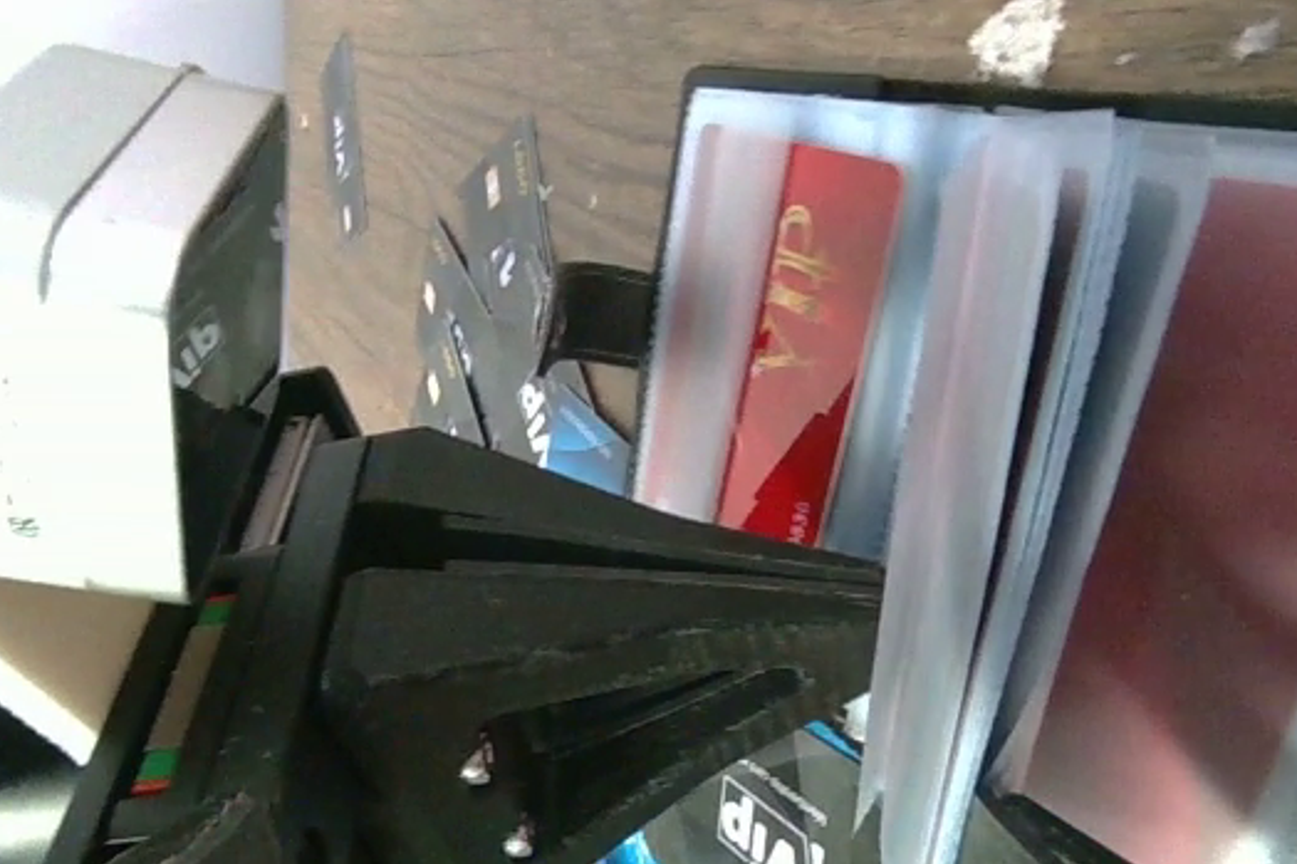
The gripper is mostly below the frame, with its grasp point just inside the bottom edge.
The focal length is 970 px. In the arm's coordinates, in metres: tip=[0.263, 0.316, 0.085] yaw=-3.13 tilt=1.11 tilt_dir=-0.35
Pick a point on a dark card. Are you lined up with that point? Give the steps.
Dark card: at (340, 105)
Spot straight below the gripper: (1003, 755)
Offset right in the image ≈ -0.374 m
Offset up in the image ≈ 0.172 m
Image right, in the arm's axes = (cos(yaw), sin(yaw)) = (cos(-3.13), sin(-3.13)) = (-1.000, -0.012)
Image up, in the arm's axes = (-sin(yaw), cos(yaw)) = (0.012, -1.000)
Move = offset right × image right + offset up × image up = -0.374 × (-1.000, -0.012) + 0.172 × (0.012, -1.000) = (0.376, -0.168) m
New position = tip + move = (0.263, 0.316) + (0.376, -0.168) = (0.639, 0.148) m
Length of the move = √(0.376² + (-0.168)²) = 0.412 m
Lined up (within 0.02 m)? 0.412 ≥ 0.02, so no
